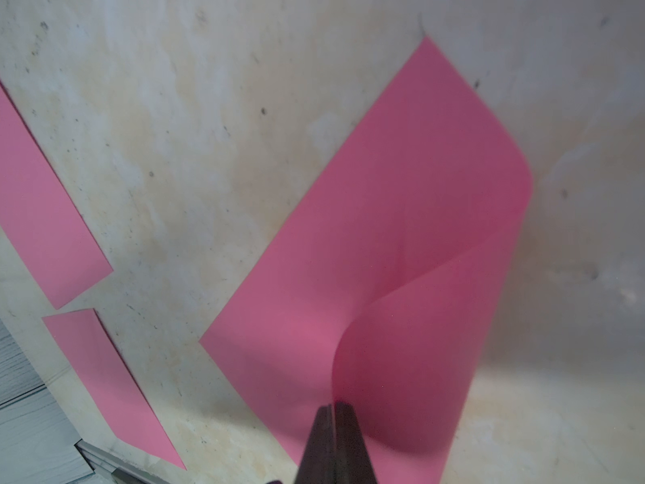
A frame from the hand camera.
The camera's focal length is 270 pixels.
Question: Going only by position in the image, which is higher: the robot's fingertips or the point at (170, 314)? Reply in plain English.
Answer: In the image, the point at (170, 314) appears higher than the robot's fingertips.

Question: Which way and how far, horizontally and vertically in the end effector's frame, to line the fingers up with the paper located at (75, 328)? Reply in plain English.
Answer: Move 287 mm left and 110 mm down.

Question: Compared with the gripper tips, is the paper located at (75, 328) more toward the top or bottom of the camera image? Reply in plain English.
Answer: The paper located at (75, 328) is closer to the top edge than the gripper tips.

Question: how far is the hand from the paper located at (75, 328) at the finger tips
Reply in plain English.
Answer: Estimated at 349 mm.

